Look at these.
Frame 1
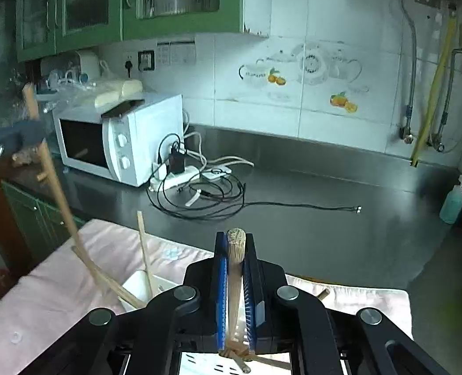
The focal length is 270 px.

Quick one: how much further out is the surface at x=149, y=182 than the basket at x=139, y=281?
Roughly 53.8 centimetres farther from the camera.
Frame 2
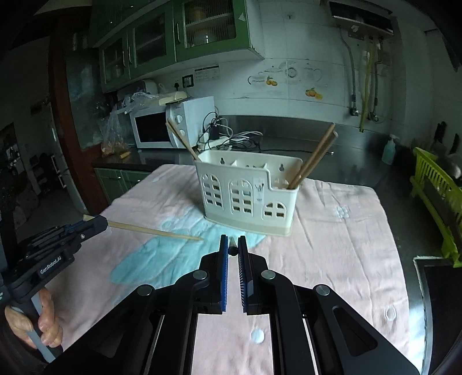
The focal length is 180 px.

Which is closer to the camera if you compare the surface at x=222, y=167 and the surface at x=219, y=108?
Looks like the surface at x=222, y=167.
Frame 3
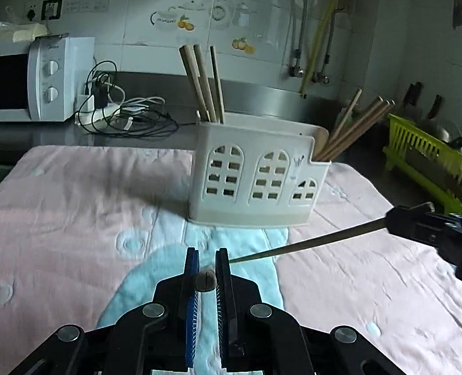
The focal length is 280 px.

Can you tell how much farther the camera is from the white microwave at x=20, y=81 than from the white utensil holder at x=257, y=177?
Approximately 20.2 centimetres.
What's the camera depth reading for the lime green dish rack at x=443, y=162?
I'd estimate 61.1 centimetres.
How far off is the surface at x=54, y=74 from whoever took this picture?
Around 58.1 centimetres.
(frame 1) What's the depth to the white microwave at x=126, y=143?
Maybe 76.8 centimetres.
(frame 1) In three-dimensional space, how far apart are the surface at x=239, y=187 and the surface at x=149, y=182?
That's roughly 30.2 centimetres.
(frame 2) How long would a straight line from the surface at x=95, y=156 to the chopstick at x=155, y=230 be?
About 111.6 centimetres apart.
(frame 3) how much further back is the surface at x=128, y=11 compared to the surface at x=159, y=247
51.3 centimetres.
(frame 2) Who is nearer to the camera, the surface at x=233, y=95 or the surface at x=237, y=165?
Closer: the surface at x=237, y=165
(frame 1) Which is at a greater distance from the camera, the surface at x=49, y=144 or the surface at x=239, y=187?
the surface at x=49, y=144
